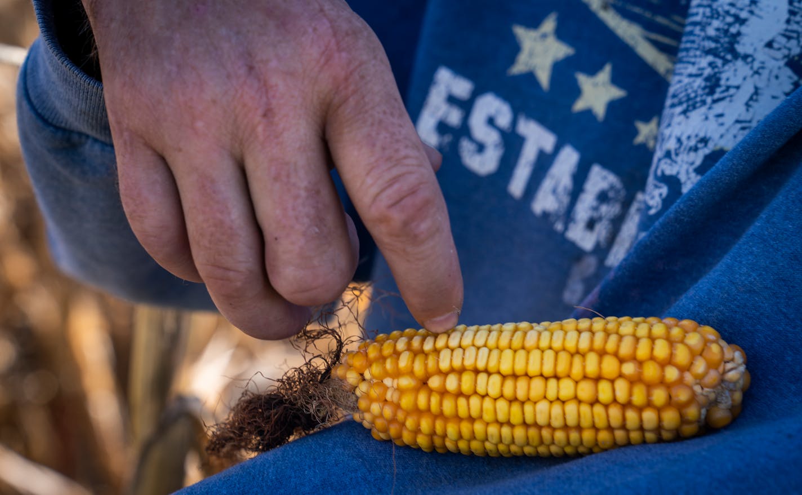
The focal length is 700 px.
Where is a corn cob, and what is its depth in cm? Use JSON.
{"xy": [544, 384], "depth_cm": 21.4}
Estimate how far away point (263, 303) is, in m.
0.207
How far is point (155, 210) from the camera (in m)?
0.199
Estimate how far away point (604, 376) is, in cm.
20.8
